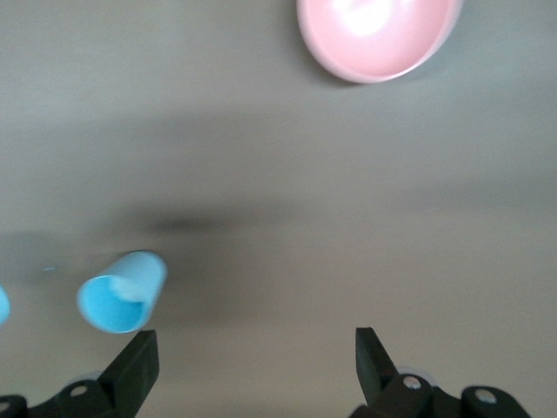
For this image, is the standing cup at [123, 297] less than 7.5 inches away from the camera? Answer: no
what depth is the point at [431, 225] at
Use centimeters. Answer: about 41.2 centimeters
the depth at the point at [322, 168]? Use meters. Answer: about 0.395 meters
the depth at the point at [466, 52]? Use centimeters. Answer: about 34.6 centimeters
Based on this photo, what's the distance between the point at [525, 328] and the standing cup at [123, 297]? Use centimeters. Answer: about 53.4 centimeters
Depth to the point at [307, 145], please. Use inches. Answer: about 15.2 inches
